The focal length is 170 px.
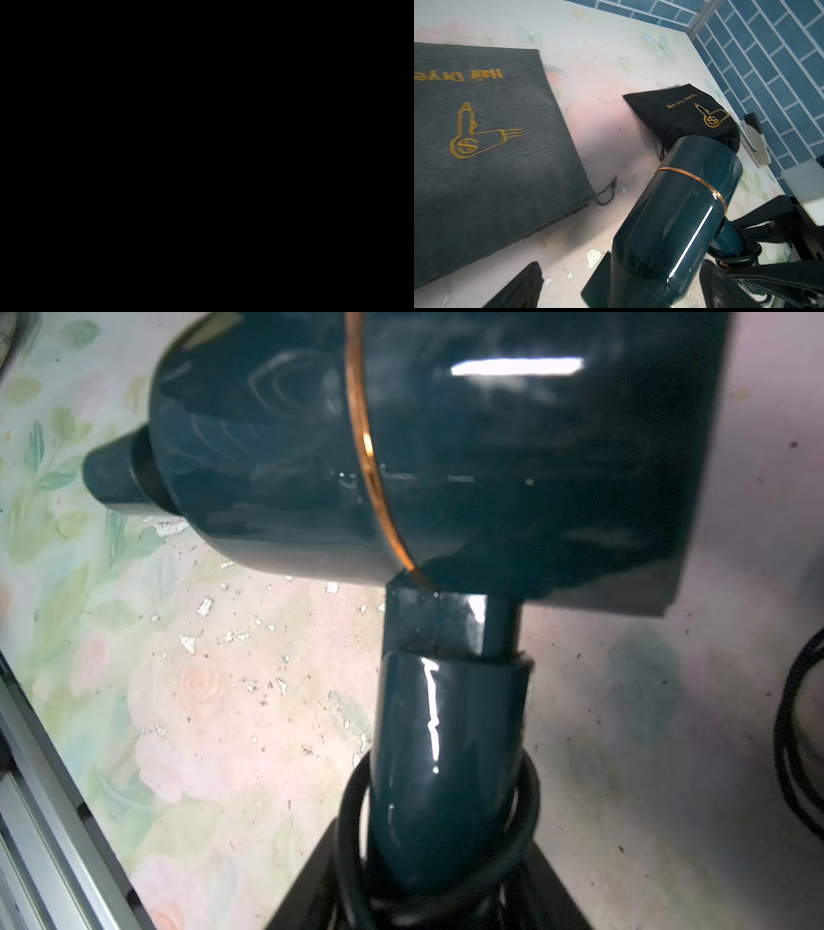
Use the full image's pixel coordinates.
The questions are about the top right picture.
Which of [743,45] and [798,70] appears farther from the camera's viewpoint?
[743,45]

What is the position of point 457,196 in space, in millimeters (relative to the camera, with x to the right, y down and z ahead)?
(-160, 39, 169)

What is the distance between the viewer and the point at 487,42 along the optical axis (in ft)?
0.86

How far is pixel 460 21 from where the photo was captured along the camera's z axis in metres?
0.26

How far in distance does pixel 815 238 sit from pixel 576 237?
0.24 meters

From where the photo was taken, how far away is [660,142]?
1.134ft

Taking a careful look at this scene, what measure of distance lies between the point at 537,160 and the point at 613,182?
0.11 m

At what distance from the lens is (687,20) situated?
642 millimetres

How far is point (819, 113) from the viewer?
492 millimetres

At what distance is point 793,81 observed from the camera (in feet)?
1.71

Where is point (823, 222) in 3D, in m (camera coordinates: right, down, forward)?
(0.139, 0.043, 0.114)

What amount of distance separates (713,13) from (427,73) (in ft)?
2.62

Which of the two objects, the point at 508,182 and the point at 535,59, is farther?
the point at 535,59

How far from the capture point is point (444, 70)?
0.21 m

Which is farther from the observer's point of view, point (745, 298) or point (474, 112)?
point (474, 112)

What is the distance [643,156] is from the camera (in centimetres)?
31.2

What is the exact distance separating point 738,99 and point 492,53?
2.382ft
